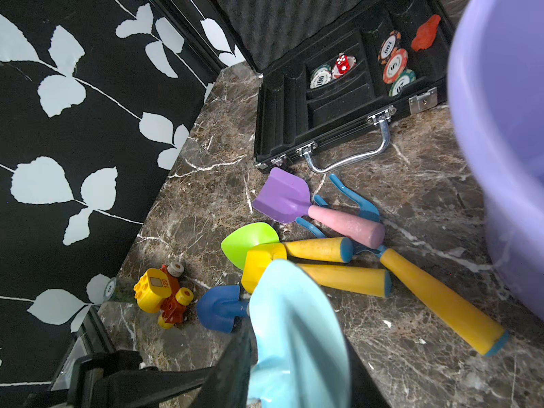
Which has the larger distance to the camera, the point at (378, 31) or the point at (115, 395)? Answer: The point at (378, 31)
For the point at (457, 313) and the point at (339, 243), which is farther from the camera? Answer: The point at (339, 243)
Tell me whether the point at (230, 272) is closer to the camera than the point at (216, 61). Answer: Yes
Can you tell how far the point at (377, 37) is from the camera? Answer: ~35.8 centimeters
